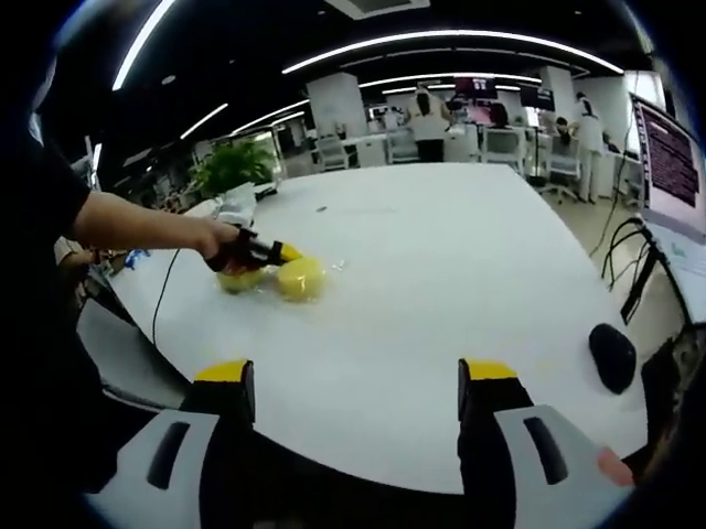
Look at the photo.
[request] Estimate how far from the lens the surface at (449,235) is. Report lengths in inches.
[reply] 17.5
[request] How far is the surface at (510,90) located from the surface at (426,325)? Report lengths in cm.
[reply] 701.1
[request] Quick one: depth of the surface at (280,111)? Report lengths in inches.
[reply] 185.7
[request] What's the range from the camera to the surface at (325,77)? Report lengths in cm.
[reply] 429.9
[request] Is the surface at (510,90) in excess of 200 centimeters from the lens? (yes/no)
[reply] yes
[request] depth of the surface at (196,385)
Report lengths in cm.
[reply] 7.2
